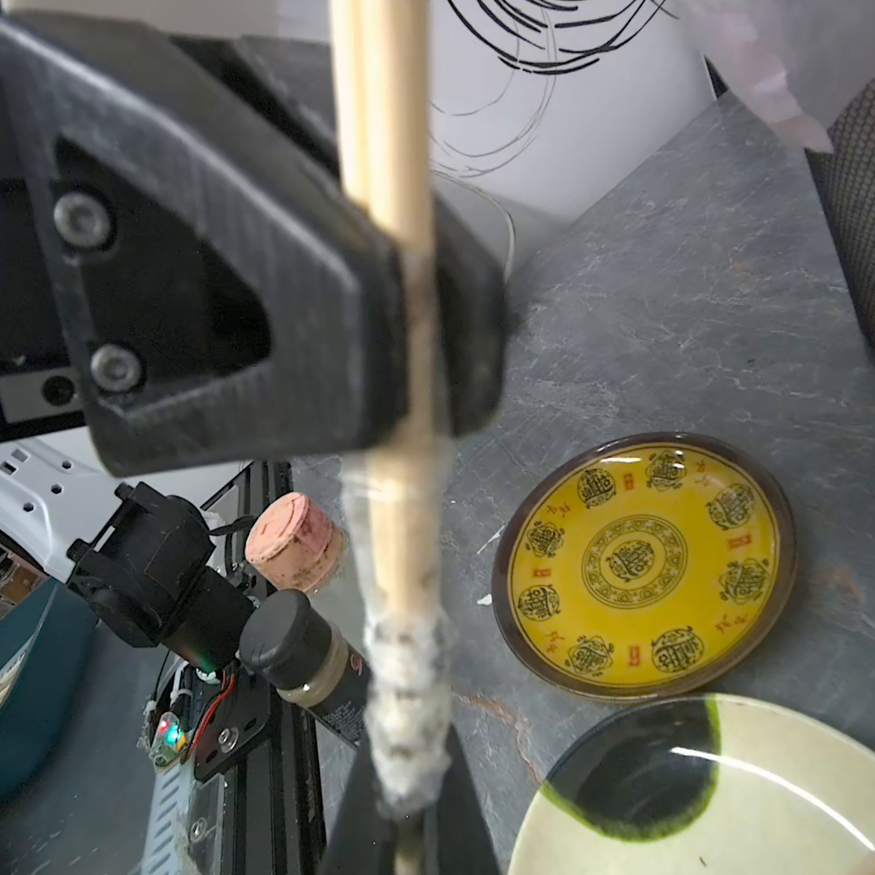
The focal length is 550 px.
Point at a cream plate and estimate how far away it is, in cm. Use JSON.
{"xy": [710, 809], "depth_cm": 19.9}
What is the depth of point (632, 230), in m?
0.532
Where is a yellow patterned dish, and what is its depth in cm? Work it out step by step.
Location: (645, 552)
Edge pixels: (494, 582), (796, 550)
Span in pixels = √((796 - 494)² + (582 - 550)²) = 304 px
True span ≈ 14.6 cm
Distance = focal length · true span / span in pixels = 550 · 14.6 / 304 = 26.4 cm
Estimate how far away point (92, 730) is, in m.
0.507
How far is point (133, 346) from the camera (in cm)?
8.7
